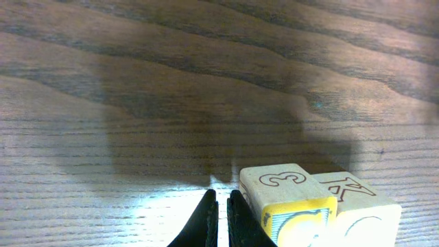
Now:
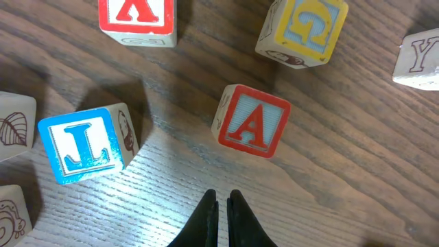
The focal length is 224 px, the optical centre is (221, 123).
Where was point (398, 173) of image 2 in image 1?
[257, 19]
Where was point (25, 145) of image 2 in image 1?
out of view
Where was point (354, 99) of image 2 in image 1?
out of view
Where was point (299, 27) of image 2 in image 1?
out of view
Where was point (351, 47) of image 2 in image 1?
out of view
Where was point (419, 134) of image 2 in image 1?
out of view
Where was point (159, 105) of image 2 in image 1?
out of view
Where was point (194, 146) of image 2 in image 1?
out of view
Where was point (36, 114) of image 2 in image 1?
out of view
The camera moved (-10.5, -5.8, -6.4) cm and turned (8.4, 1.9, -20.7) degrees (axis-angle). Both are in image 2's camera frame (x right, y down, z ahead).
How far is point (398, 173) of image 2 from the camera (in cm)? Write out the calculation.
In image 1: (257, 19)
Lens distortion: small
With the camera's turn undone = (257, 19) rotated by (-8.4, -1.9, 20.7) degrees = (275, 73)
Parallax in x = 275 - 398 = -123 px
Pixels from centre = 275 - 221 = 54 px
Depth = (focal length × move right - pixels from centre × move ahead) / parallax = (224 × (-10.5) - 54 × (-6.4)) / (-123) = (-2352 - (-345.6)) / (-123) = -2006.4 / (-123) = 16.3 cm
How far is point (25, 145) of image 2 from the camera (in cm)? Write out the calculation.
In image 1: out of view, so can't triangulate
Depth ≈ 11.5 cm
